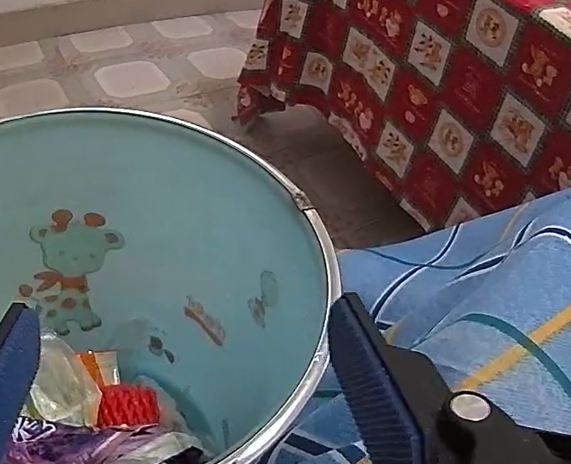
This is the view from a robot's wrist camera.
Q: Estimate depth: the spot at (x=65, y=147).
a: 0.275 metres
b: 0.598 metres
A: a
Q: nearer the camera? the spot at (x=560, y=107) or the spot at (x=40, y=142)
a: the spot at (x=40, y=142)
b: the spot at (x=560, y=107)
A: a
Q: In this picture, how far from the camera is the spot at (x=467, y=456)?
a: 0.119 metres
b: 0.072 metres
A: b
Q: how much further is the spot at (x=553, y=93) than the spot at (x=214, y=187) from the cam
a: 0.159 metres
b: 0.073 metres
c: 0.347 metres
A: c
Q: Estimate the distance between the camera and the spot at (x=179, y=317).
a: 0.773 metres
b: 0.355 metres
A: b
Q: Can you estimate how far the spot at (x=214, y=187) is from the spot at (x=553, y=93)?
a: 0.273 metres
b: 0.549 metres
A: b
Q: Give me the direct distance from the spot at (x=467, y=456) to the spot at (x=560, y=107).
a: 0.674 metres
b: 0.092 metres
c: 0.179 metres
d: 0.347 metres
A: a
